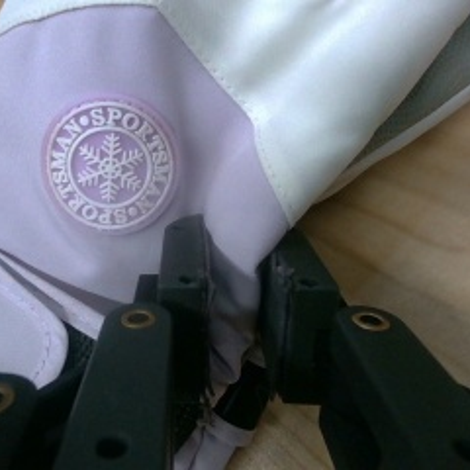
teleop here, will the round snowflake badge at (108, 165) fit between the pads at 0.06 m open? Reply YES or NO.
YES
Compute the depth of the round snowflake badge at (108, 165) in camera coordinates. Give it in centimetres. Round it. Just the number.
9
